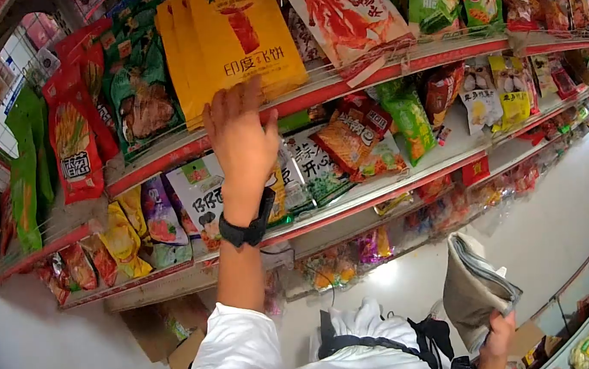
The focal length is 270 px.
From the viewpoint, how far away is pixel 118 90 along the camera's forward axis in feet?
1.191

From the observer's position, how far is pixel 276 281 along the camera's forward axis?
126.7 centimetres

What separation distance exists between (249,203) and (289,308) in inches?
47.14

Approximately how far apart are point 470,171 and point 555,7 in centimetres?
67.3

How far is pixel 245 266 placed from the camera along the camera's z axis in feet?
1.086

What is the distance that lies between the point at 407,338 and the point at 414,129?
46.2 centimetres

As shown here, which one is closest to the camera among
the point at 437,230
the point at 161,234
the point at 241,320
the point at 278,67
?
the point at 241,320

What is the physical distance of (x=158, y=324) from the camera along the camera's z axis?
1262 millimetres

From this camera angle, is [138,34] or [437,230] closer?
[138,34]

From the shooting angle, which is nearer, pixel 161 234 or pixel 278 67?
pixel 278 67

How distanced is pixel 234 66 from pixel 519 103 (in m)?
0.782

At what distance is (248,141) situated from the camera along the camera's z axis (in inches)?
12.13

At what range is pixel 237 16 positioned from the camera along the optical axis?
0.353 metres

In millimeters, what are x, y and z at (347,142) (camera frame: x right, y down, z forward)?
(124, -99, 615)

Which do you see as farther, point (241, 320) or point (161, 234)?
point (161, 234)

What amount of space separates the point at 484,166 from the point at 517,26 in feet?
1.872

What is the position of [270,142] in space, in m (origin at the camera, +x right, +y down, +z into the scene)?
(-0.030, -0.051, 0.325)

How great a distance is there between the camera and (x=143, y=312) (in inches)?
47.76

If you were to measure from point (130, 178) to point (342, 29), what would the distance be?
0.420 m

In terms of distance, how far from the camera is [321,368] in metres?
0.272

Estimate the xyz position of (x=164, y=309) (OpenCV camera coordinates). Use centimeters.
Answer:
(-73.2, 68.1, 121.1)

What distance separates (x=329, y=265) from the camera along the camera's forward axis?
1.169m

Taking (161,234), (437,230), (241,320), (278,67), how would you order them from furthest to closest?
(437,230), (161,234), (278,67), (241,320)
